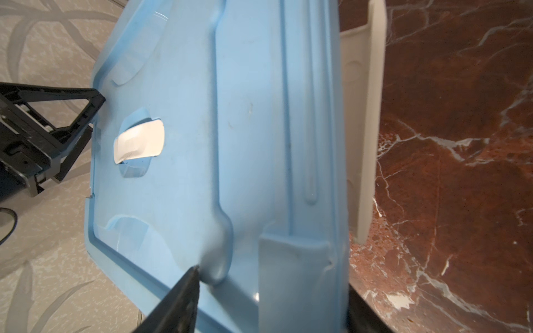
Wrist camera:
**Camera distance of the blue lid @ (188, 144), in mm? A rough figure will do.**
About 111 millimetres

**Tell me how to nudge the arm so it's aiming right at the blue lid @ (188, 144). Use mm. A rough figure will do.**
41 millimetres left / 49 millimetres up

